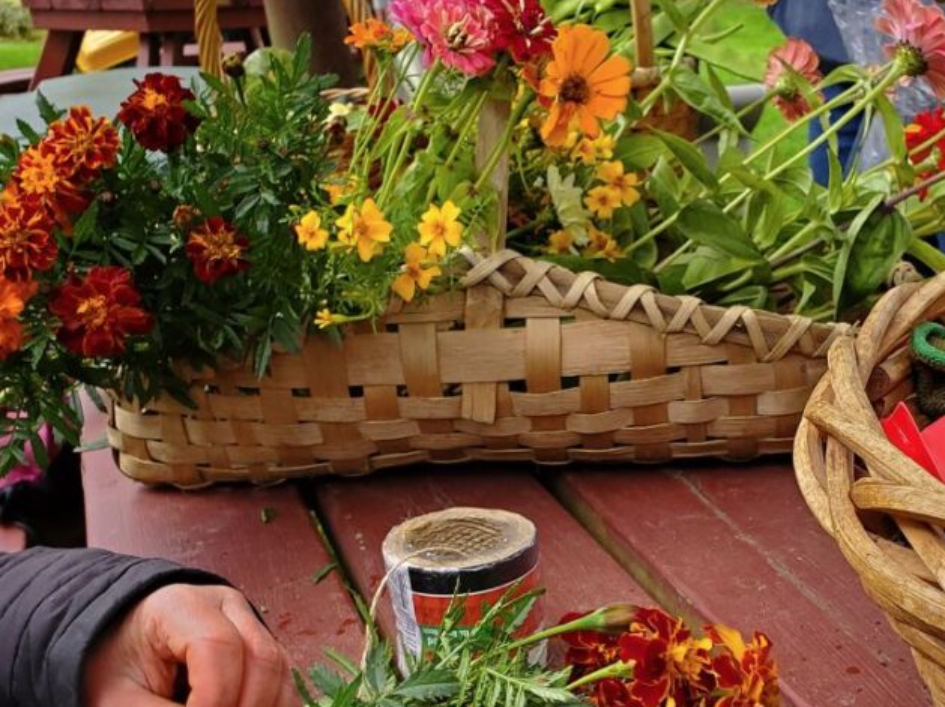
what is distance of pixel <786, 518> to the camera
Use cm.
about 110.4 centimetres
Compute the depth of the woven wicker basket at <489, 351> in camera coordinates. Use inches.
about 44.3 inches
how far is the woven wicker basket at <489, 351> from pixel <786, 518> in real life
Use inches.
about 8.4 inches
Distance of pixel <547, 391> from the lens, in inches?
about 44.7 inches
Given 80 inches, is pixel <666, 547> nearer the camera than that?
yes
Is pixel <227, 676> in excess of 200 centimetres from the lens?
no
